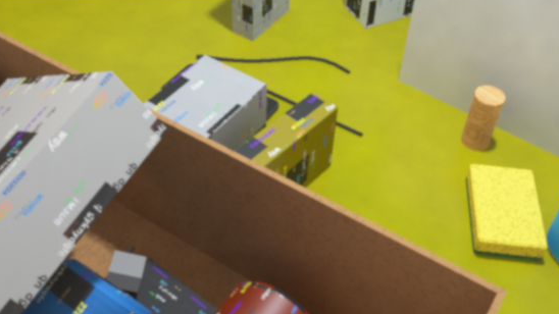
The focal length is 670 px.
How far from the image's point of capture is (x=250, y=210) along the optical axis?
1.906 ft

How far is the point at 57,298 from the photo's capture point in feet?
1.526

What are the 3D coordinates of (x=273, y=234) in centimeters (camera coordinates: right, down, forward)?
(-0.5, 6.7, 58.4)

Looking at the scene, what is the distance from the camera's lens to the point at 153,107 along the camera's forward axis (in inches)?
26.93

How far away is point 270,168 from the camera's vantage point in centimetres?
65.7

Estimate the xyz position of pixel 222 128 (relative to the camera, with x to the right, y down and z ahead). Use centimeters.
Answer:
(-5.7, -2.8, 67.5)

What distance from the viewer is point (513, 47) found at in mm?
742

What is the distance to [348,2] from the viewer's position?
0.975m

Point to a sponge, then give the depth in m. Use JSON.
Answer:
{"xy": [505, 213], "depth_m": 0.699}

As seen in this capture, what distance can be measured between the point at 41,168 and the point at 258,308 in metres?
0.214

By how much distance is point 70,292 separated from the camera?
46.4 centimetres

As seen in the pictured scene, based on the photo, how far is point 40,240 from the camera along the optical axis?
0.403m

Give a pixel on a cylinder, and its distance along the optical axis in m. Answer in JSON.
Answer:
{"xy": [483, 117], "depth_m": 0.756}
